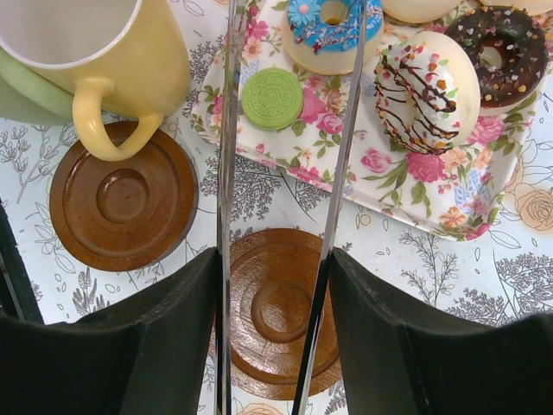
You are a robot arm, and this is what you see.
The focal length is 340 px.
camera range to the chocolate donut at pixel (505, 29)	21 centimetres
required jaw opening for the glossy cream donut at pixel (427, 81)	6 centimetres
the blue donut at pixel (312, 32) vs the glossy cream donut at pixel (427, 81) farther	the blue donut
